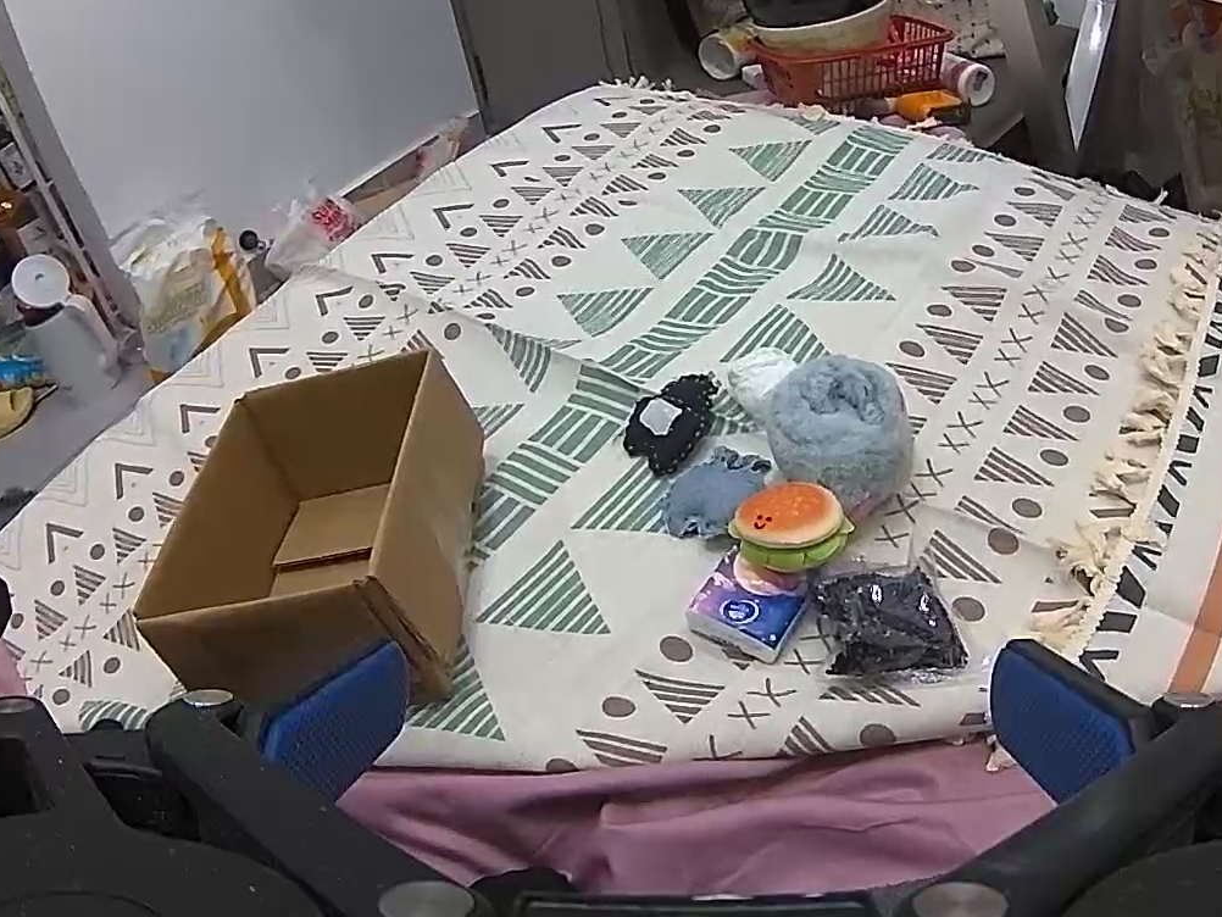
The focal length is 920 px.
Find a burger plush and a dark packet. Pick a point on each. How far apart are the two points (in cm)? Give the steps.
Burger plush: at (789, 526), depth ≈ 44.6 cm
Dark packet: at (890, 621), depth ≈ 42.8 cm
Gap across the image ≈ 6.6 cm
Depth gap = 44.6 - 42.8 = 1.8 cm
Total distance = √(gap across the image² + depth gap²) = √(6.6² + 1.8²) = 6.8 cm
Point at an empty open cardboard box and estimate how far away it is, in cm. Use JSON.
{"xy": [329, 523], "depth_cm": 57.3}
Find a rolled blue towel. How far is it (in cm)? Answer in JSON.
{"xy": [842, 432], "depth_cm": 47.6}
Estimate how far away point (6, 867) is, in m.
0.048
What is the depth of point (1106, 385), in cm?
55.9
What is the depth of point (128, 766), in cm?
7.6
